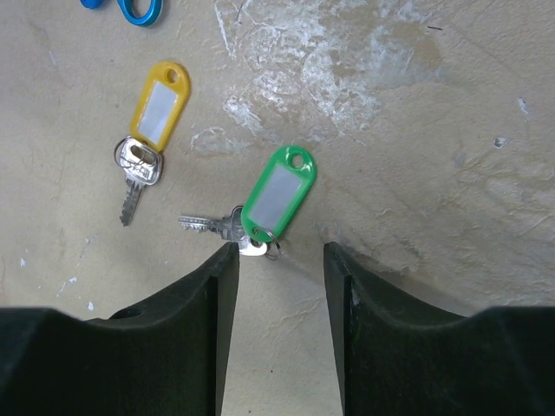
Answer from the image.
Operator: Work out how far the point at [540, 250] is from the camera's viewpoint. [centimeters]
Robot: Maybe 12.2 centimeters.
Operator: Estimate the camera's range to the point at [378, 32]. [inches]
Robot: That's 5.0 inches.
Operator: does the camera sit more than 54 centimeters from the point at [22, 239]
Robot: nope
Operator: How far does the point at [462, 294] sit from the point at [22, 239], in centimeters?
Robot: Around 28.4 centimeters, point to point.
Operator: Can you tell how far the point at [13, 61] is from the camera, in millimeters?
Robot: 207 millimeters from the camera.
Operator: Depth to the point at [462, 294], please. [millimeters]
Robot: 136 millimeters or so.
